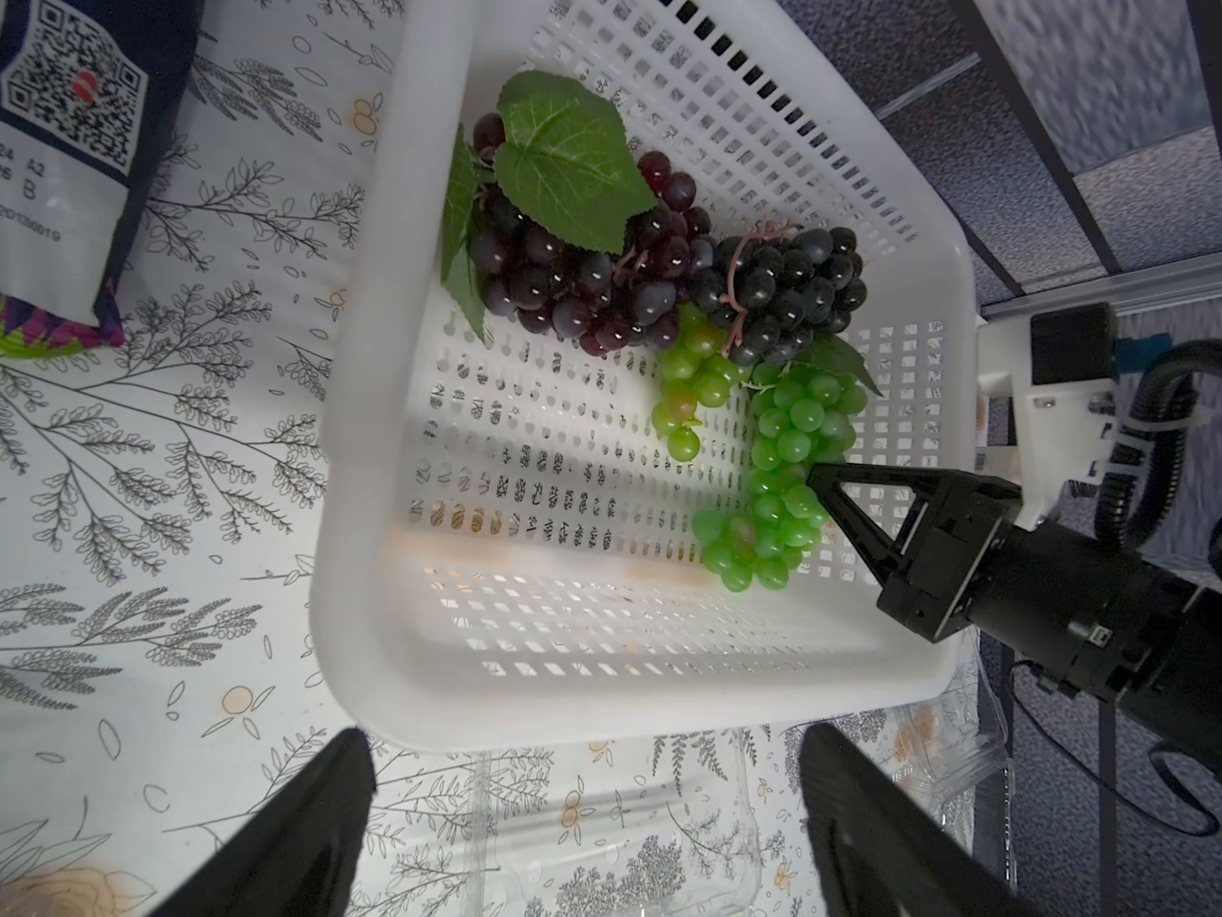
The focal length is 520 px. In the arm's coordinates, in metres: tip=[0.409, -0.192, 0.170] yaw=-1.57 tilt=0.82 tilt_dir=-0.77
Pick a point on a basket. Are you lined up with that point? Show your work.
Basket: at (363, 398)
Spot straight below the gripper: (472, 679)
Offset right in the image ≈ -0.030 m
Offset up in the image ≈ 0.064 m
Image right, in the arm's axes = (cos(yaw), sin(yaw)) = (cos(-1.57), sin(-1.57)) = (0.001, -1.000)
Image up, in the arm's axes = (-sin(yaw), cos(yaw)) = (1.000, 0.001)
Move = offset right × image right + offset up × image up = -0.030 × (0.001, -1.000) + 0.064 × (1.000, 0.001) = (0.064, 0.030) m
Goal = tip + move = (0.409, -0.192) + (0.064, 0.030) = (0.473, -0.162) m
Distance to move = √(0.064² + 0.030²) = 0.071 m
Lined up (within 0.02 m)? 0.071 ≥ 0.02, so no
